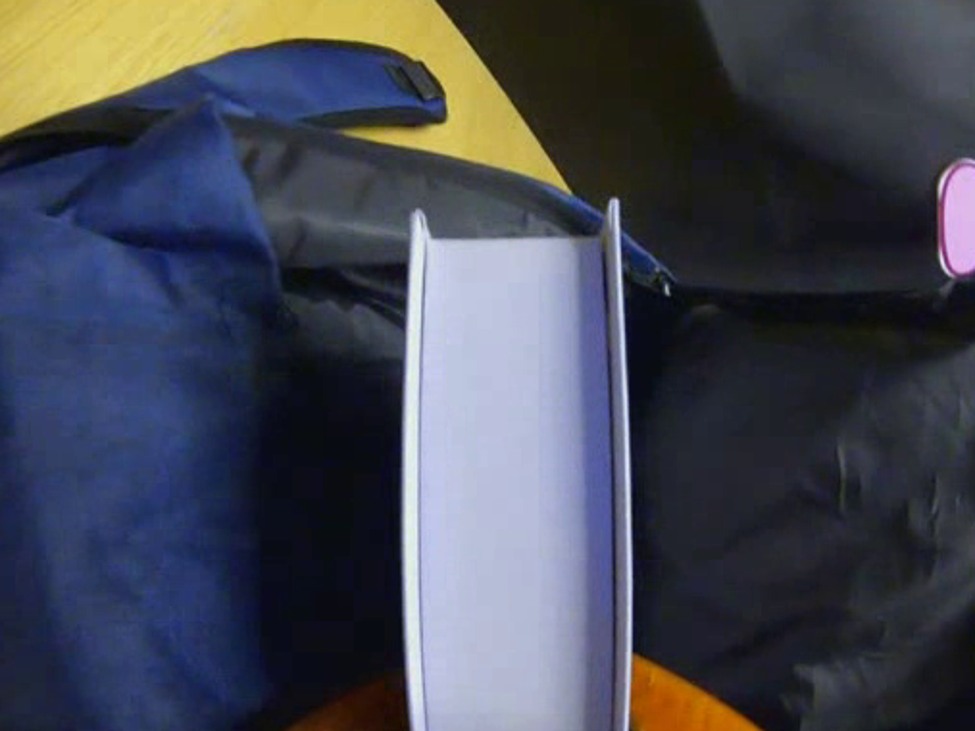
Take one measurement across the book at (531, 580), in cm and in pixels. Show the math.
Actual span ≈ 4.0 cm
Edge pixels: (405, 582), (632, 579)
Span in pixels = √((632 − 405)² + (582 − 579)²) = 227 px
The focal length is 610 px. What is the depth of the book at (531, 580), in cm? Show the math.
Depth = focal length × actual span / span in pixels = 610 × 4.0 / 227 = 10.7 cm
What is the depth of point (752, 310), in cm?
21.7
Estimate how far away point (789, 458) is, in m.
0.192
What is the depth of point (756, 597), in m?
0.188
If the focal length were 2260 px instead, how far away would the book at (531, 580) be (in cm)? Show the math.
Depth = focal length × actual span / span in pixels = 2260 × 4.0 / 227 = 39.8 cm
